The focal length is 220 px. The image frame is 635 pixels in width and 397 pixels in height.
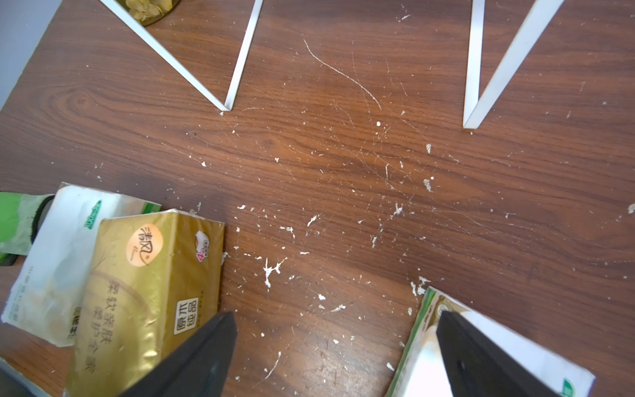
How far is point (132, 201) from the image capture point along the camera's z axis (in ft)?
0.797

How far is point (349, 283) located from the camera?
0.718ft

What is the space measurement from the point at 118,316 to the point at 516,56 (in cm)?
33.9

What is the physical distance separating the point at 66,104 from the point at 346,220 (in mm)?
525

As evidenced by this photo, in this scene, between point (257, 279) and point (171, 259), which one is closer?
point (171, 259)

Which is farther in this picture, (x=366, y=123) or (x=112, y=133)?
(x=112, y=133)

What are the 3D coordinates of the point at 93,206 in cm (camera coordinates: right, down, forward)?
(-24.6, 0.7, 23.4)

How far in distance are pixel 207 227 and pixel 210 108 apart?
0.566 feet

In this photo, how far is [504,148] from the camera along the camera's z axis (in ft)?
0.720

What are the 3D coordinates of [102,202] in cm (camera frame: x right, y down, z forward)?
(-23.5, 0.3, 23.3)

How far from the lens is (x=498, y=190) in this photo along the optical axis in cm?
21.2

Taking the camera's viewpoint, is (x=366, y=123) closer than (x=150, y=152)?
Yes

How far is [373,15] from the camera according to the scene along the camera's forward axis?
0.948 ft

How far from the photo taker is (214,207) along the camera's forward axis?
271mm

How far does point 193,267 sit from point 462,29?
0.375 metres

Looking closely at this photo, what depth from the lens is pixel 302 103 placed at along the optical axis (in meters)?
0.281

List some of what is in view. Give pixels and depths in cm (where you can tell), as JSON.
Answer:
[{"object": "wooden table", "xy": [343, 172], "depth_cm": 24.8}, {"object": "green glove", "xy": [13, 220]}]

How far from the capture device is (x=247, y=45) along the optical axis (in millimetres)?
322
